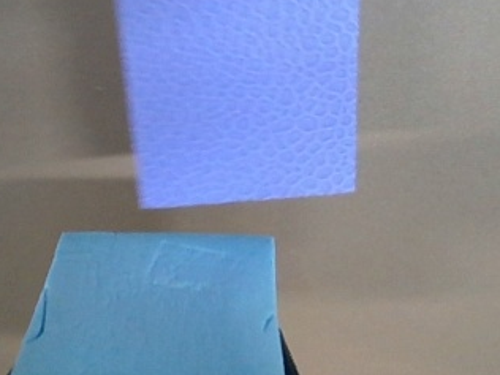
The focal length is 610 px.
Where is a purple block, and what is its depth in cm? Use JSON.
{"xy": [238, 83], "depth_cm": 15.4}
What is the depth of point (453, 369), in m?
0.265
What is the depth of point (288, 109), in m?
0.157
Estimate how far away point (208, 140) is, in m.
0.159
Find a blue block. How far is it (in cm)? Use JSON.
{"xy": [154, 366], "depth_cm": 12.6}
